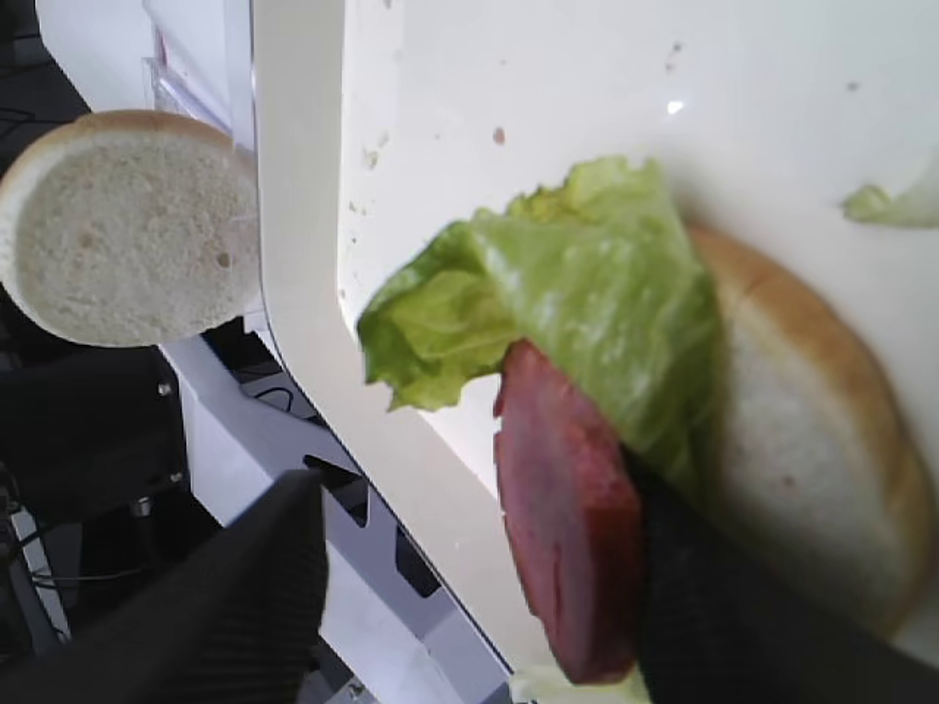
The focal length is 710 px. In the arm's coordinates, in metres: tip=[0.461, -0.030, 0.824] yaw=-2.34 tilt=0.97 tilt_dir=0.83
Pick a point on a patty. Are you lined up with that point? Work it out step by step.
Patty: pixel (565, 543)
Where the gripper would land if lowered vertically: (527, 503)
Error right in the image ~ 0.013 m
Error up in the image ~ 0.002 m
Image right, in the arm's axes = (cos(yaw), sin(yaw)) = (cos(-2.34), sin(-2.34)) = (-0.696, -0.718)
Image up, in the arm's axes = (-sin(yaw), cos(yaw)) = (0.718, -0.696)
Move = error right * image right + error up * image up = 0.013 * (-0.696, -0.718) + 0.002 * (0.718, -0.696) = (-0.008, -0.011) m
New position = tip + move = (0.461, -0.030) + (-0.008, -0.011) = (0.453, -0.041) m
Length of the move = sqrt((-0.008)**2 + (-0.011)**2) = 0.014 m
Lined up (within 0.02 m)? 0.014 < 0.02, so yes
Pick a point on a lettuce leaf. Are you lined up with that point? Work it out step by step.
Lettuce leaf: pixel (571, 308)
Where the gripper would land if lowered vertically: (527, 503)
Error right in the image ~ 0.008 m
Error up in the image ~ 0.039 m
Image right, in the arm's axes = (cos(yaw), sin(yaw)) = (cos(-2.34), sin(-2.34)) = (-0.696, -0.718)
Image up, in the arm's axes = (-sin(yaw), cos(yaw)) = (0.718, -0.696)
Move = error right * image right + error up * image up = 0.008 * (-0.696, -0.718) + 0.039 * (0.718, -0.696) = (0.022, -0.033) m
New position = tip + move = (0.461, -0.030) + (0.022, -0.033) = (0.483, -0.063) m
Length of the move = sqrt(0.022**2 + (-0.033)**2) = 0.040 m
Lined up (within 0.02 m)? 0.040 >= 0.02, so no
